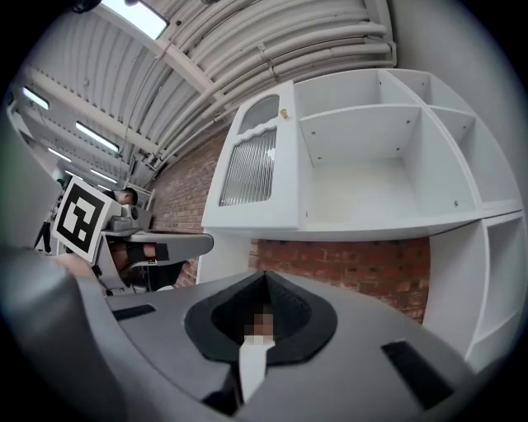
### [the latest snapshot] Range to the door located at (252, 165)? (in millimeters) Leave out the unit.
341

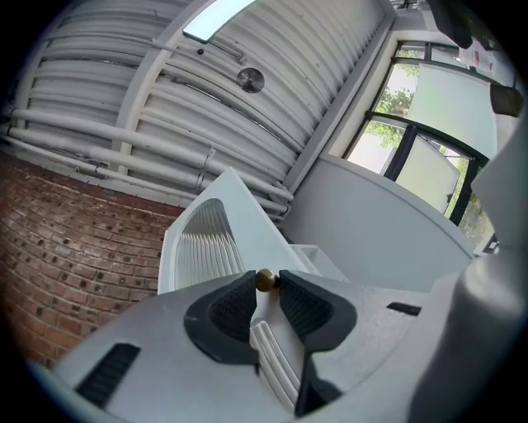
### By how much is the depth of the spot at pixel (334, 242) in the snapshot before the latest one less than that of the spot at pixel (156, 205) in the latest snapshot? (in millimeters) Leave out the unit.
370

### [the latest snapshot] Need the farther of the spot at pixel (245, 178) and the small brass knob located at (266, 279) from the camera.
spot at pixel (245, 178)

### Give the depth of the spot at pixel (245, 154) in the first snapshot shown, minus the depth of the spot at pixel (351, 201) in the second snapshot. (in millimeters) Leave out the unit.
-716

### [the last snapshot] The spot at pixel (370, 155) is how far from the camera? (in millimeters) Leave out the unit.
1274

